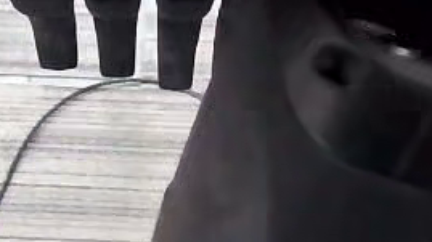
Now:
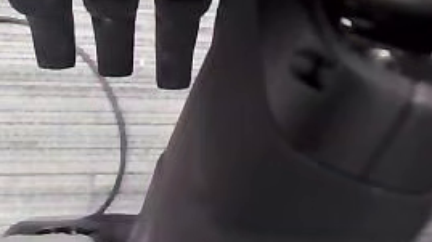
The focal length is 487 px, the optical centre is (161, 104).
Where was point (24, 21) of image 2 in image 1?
moved
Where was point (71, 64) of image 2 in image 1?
on the gripper
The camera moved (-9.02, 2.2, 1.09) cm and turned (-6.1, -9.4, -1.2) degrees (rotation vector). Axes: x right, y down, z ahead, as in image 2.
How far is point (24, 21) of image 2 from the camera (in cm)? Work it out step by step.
In image 1: it moved, so can't triangulate
Estimated depth ≈ 5.6 cm
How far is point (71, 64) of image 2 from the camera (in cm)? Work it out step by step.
In image 1: it moves with the camera, so can't triangulate
Estimated depth ≈ 6.3 cm
